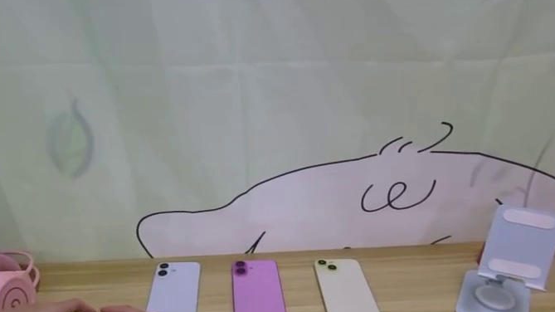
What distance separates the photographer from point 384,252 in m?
0.677

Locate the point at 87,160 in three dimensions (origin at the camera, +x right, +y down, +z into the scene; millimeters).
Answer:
(-263, 4, 540)

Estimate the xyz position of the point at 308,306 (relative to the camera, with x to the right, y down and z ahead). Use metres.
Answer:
(0.044, 0.229, 0.544)

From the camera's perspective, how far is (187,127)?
0.547 m

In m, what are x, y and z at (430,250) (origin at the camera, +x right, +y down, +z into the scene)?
(0.249, 0.173, 0.691)

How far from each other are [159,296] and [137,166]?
208 millimetres

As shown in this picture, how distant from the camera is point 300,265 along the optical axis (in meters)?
0.624

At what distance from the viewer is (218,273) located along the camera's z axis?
1.948 feet

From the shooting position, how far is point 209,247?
63.5 centimetres

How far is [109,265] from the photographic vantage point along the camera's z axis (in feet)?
1.973

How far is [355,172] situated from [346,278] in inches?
6.95

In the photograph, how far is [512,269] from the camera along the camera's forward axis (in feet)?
1.775

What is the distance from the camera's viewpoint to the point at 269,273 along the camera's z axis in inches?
23.65

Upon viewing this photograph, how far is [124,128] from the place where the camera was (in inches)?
20.99
